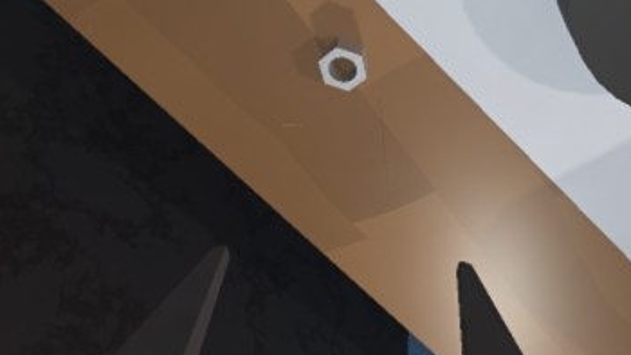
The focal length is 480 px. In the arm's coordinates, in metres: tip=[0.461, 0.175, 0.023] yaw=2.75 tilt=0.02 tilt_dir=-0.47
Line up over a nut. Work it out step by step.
Nut: pixel (339, 74)
Where the gripper would land: (365, 113)
Gap right in the image ~ -0.010 m
Gap up in the image ~ 0.020 m
Image right, in the arm's axes = (cos(yaw), sin(yaw)) = (cos(2.75), sin(2.75)) = (-0.924, 0.382)
Image up, in the arm's axes = (-sin(yaw), cos(yaw)) = (-0.382, -0.924)
Move = gap right * image right + gap up * image up = -0.010 * (-0.924, 0.382) + 0.020 * (-0.382, -0.924) = (0.002, -0.022) m
New position = tip + move = (0.461, 0.175) + (0.002, -0.022) = (0.463, 0.153) m
Length of the move = sqrt(0.002**2 + (-0.022)**2) = 0.022 m
Lined up already (within 0.02 m)? 0.022 >= 0.02, so no
